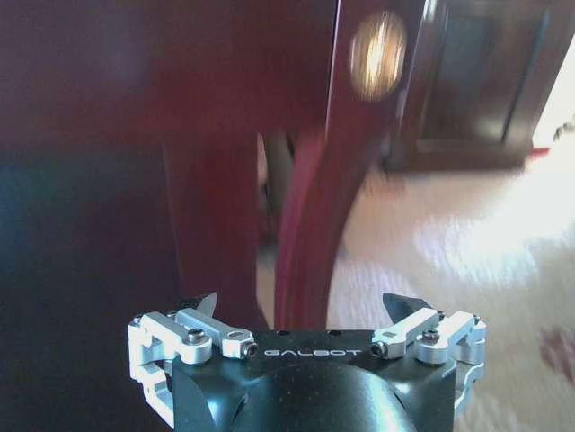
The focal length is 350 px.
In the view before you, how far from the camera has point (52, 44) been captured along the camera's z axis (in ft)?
0.60

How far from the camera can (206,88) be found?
0.22 meters

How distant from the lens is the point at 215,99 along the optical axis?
0.22 metres

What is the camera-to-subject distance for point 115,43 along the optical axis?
191 millimetres

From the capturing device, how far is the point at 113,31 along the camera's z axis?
189mm

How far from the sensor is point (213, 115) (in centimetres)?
22.7

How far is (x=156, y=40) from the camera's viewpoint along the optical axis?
19.6 centimetres

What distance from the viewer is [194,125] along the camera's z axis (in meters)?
0.23

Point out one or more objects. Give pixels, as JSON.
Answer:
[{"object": "table leg", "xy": [310, 226]}]
